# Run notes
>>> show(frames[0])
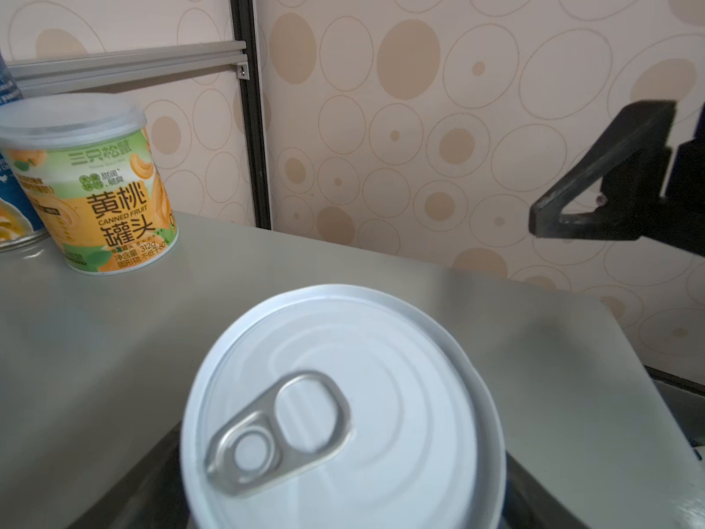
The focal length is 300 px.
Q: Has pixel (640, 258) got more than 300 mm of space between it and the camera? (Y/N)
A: Y
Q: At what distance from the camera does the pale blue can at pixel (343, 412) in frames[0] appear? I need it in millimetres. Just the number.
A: 70
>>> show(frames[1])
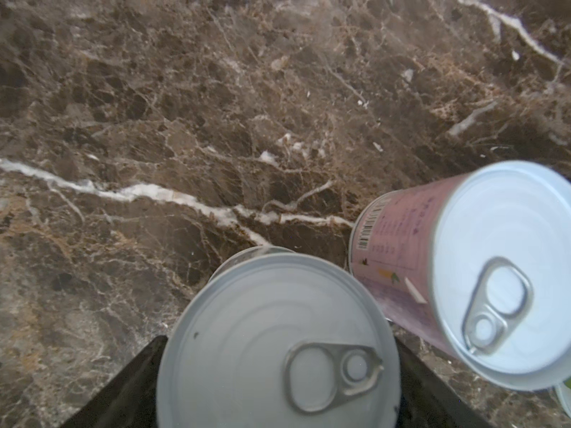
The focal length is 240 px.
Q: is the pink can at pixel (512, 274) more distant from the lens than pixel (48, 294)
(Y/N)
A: N
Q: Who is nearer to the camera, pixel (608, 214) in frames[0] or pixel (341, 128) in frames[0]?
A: pixel (608, 214) in frames[0]
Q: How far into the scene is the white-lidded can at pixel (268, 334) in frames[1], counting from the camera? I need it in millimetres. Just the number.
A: 75
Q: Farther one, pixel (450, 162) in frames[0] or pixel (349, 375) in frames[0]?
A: pixel (450, 162) in frames[0]
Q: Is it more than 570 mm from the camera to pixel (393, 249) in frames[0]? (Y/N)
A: Y
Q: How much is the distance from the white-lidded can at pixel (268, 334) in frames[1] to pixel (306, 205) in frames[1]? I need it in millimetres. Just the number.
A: 80
